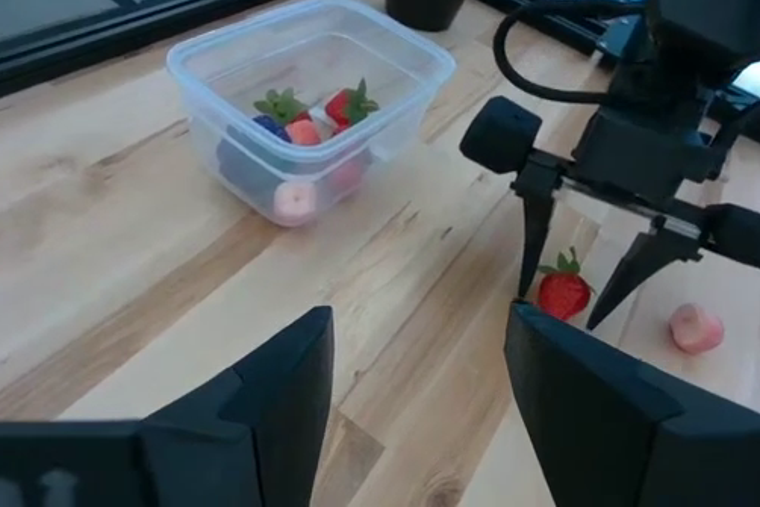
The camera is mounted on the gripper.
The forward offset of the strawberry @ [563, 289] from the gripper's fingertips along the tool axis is 18.9 centimetres.
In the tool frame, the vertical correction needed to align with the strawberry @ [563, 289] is 8.2 centimetres down.
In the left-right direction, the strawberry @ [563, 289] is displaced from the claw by 11.3 centimetres right.
